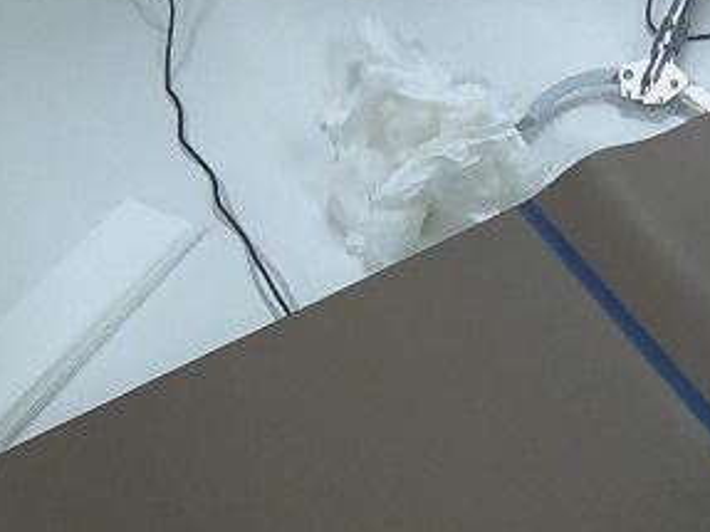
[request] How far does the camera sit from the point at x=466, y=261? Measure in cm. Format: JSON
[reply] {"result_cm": 64.4}
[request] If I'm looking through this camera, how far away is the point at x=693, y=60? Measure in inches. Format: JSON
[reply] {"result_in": 34.9}
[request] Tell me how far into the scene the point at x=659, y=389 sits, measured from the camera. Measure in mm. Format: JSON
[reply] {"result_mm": 560}
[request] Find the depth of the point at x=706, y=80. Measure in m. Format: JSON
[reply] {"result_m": 0.870}
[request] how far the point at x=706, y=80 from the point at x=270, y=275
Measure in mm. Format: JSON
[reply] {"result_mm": 365}
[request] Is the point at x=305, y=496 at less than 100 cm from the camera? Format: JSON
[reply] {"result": true}
